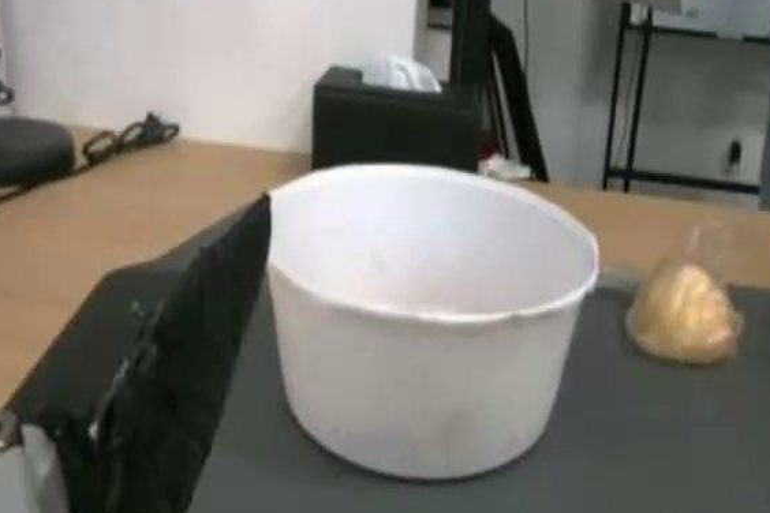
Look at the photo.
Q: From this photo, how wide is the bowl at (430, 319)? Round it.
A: Just about 18 centimetres.
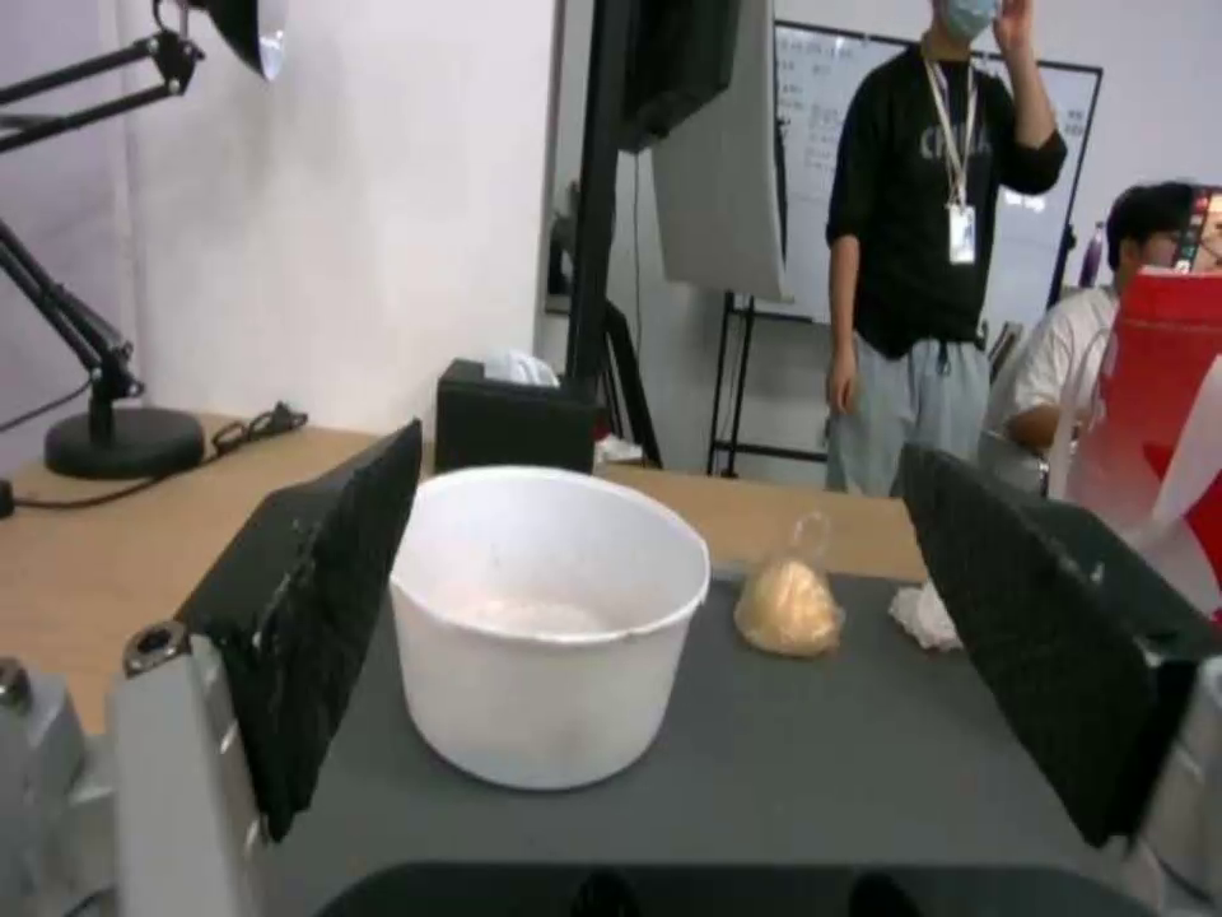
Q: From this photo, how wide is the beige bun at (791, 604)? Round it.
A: Just about 9 centimetres.
